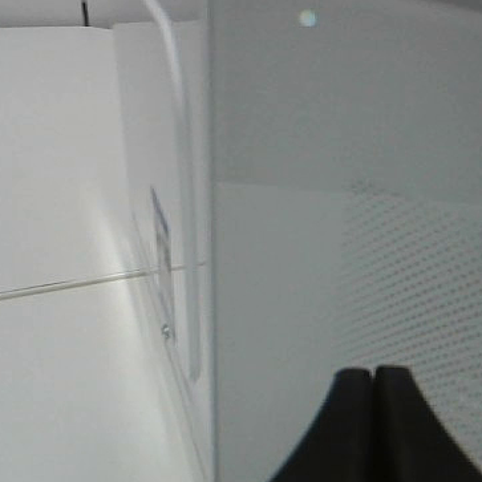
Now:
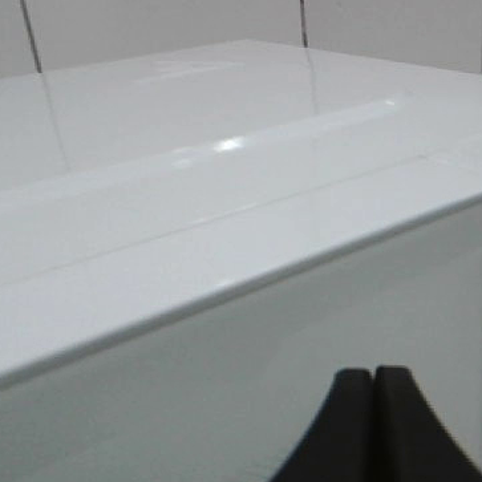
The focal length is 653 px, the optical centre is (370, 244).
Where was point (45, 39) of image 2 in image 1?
out of view
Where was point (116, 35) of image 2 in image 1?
out of view
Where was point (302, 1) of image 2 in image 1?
out of view
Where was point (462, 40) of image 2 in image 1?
out of view
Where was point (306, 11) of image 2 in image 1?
out of view
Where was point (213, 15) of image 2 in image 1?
out of view
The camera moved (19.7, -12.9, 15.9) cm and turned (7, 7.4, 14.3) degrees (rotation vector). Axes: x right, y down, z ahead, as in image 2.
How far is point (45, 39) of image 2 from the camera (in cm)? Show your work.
Match in image 1: out of view, so can't triangulate
Depth by eye ≈ 77.9 cm
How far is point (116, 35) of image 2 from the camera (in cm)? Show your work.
Match in image 1: out of view, so can't triangulate
Depth by eye ≈ 82.1 cm
